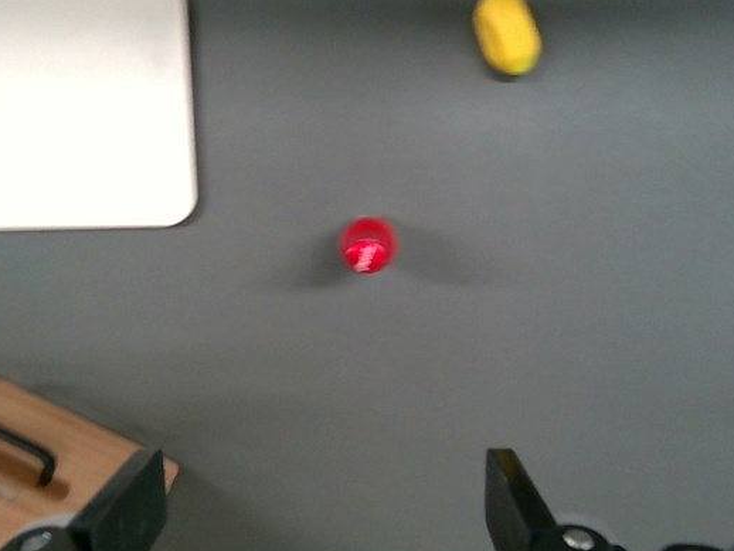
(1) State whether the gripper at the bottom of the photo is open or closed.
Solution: Open, with fingers apart
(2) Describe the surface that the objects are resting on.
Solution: The objects are on a plain, smooth grey surface.
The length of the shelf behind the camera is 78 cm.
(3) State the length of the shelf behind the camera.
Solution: The shelf behind the camera is 78 cm long.
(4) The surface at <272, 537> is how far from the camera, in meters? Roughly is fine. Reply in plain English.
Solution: Maybe 0.67 metres.
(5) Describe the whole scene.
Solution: A small, shiny red object sits near the middle of a plain grey surface, with a yellow object at the top edge and part of a white, round-cornered item at the upper left. At the lower left is part of a wooden item with a black handle. Two dark gripper fingers reach in from the bottom edge.
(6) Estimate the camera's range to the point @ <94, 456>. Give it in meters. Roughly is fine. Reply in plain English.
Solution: I'd estimate 0.60 metres.
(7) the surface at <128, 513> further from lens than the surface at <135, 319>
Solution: no
